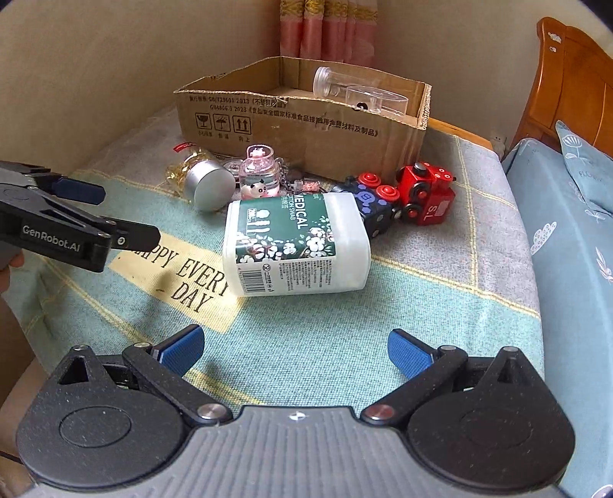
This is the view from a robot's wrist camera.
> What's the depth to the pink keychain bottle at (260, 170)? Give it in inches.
8.3 in
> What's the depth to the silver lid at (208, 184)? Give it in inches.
8.3 in
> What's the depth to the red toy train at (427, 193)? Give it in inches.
8.1 in
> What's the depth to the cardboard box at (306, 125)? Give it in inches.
9.0 in
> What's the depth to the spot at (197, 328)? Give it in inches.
4.9 in
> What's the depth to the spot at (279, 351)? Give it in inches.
6.3 in
